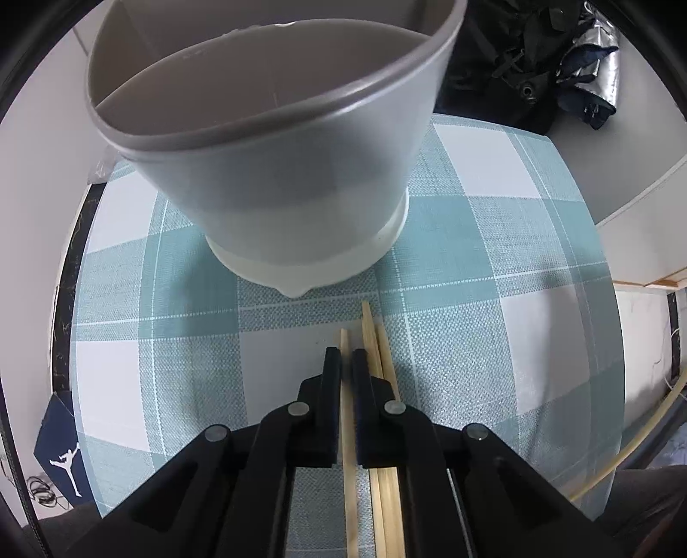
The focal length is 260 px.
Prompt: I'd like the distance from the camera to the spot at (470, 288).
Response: 13.8 cm

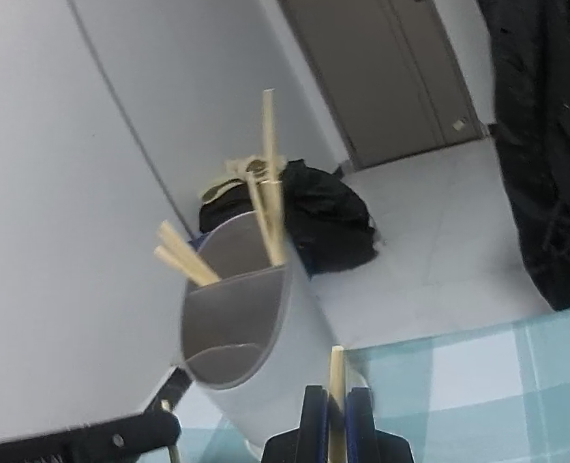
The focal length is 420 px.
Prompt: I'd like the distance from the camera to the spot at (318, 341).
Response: 28.5 cm

